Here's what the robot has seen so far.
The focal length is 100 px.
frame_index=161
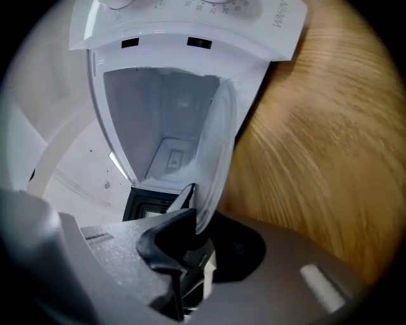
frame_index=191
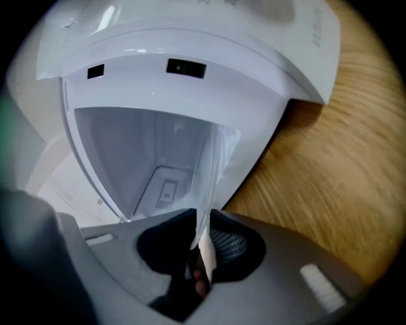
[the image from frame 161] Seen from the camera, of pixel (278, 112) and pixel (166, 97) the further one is pixel (166, 97).
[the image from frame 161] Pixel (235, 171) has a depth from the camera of 16 centimeters.
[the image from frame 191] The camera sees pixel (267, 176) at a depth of 9 centimeters.
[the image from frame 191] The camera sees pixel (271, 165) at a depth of 8 centimeters.
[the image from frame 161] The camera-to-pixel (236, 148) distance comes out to 17 centimeters.
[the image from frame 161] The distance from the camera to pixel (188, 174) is 34 centimeters.
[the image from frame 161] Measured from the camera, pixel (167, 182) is 29 centimeters away.
